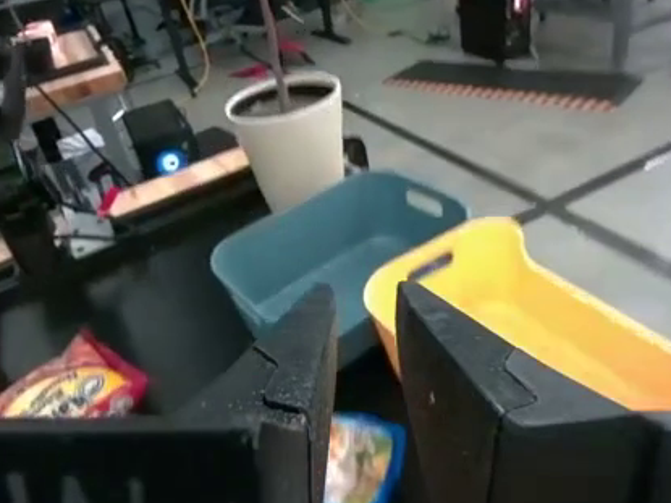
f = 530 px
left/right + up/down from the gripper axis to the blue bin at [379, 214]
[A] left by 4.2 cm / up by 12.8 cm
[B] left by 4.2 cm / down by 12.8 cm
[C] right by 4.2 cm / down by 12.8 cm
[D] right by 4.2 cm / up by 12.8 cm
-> C
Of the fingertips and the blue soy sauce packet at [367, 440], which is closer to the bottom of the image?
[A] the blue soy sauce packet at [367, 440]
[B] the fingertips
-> A
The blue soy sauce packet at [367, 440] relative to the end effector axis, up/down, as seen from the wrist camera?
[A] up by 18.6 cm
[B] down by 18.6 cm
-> B
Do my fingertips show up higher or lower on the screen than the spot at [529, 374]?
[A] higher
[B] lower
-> A
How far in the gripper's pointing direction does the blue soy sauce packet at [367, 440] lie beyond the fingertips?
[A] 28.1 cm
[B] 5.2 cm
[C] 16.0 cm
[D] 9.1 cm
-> C
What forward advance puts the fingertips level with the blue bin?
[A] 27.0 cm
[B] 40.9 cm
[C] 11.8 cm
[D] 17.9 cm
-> B
